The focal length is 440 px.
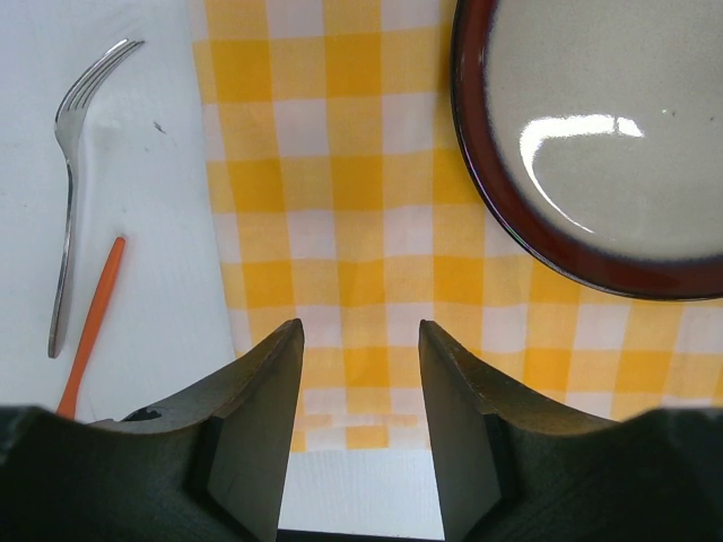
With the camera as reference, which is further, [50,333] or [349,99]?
[50,333]

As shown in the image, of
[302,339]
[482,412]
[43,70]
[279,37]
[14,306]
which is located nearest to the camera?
[482,412]

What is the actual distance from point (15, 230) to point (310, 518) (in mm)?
256

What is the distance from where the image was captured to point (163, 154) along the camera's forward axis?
0.221m

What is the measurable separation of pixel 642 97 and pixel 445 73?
8.1 centimetres

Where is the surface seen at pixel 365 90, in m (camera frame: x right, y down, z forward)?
(0.000, -0.081, 0.190)

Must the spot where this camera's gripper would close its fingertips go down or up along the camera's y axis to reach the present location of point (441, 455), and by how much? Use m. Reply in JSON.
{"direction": "down", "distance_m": 0.027}

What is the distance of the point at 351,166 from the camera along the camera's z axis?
7.98 inches

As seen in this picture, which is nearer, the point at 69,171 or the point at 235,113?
the point at 235,113

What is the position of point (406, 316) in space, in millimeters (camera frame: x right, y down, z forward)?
(21, 20, 230)

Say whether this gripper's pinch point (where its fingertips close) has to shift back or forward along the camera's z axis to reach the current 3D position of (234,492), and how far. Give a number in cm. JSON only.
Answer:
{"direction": "back", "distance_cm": 7.5}

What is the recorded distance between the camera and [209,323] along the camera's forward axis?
254 mm

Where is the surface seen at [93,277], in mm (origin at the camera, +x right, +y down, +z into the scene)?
(-156, -1, 252)

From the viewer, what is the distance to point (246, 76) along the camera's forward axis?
19.2cm

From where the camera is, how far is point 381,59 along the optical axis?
18.5 centimetres

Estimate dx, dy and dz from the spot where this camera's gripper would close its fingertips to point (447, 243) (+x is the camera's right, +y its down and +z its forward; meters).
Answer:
(0.041, -0.034, 0.063)

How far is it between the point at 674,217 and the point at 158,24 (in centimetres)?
24.7

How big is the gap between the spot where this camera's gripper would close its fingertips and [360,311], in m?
0.081

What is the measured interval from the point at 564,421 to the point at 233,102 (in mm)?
186

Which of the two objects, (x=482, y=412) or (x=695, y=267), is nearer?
(x=482, y=412)

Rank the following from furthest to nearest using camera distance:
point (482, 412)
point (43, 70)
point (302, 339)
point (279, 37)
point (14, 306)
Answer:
1. point (14, 306)
2. point (43, 70)
3. point (279, 37)
4. point (302, 339)
5. point (482, 412)

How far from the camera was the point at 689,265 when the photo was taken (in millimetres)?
197

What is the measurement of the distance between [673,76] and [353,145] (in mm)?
133

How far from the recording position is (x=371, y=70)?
0.614 ft

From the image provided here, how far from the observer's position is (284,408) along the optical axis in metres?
0.117

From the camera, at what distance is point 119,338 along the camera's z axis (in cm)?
26.6

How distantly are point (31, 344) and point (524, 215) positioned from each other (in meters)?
0.300
